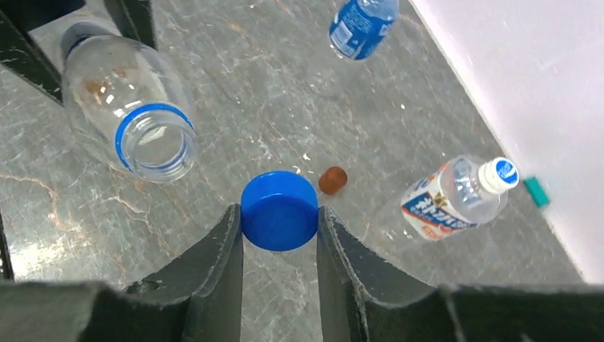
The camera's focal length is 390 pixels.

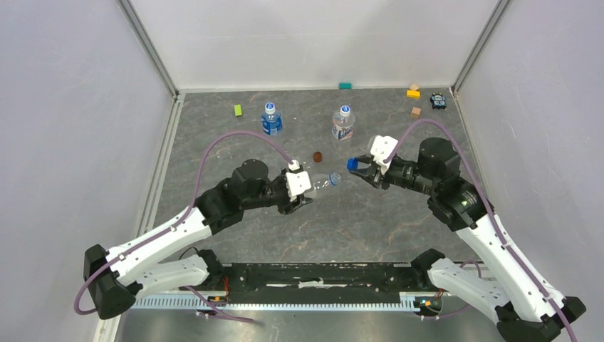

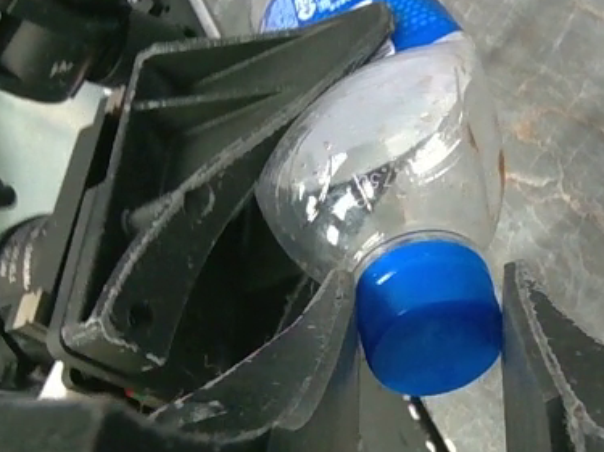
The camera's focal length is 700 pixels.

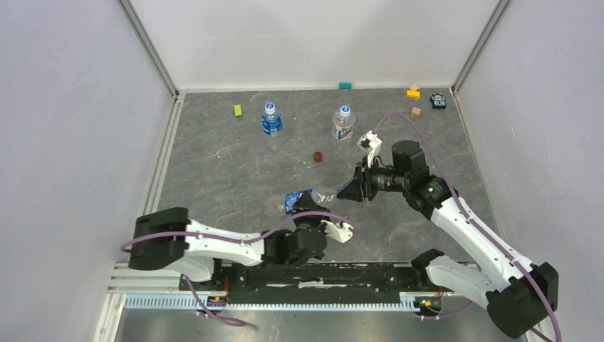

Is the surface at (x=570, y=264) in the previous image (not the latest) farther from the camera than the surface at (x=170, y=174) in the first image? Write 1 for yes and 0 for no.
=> 1
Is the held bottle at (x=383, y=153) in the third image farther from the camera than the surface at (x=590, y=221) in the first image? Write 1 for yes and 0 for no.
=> 0
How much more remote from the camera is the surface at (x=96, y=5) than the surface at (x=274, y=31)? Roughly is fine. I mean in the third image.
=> 0.25 meters
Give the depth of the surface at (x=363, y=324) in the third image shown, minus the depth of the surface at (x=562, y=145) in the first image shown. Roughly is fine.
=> -0.50 meters
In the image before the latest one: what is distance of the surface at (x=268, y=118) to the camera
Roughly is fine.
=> 0.20 meters
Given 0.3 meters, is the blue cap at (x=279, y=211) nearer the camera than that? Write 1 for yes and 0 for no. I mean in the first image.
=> 1
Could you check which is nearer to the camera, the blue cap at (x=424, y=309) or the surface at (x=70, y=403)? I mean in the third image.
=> The surface at (x=70, y=403)
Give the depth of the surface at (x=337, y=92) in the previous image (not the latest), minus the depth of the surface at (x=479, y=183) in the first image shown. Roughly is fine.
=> -0.19 meters
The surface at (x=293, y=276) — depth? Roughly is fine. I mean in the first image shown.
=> 0.45 meters
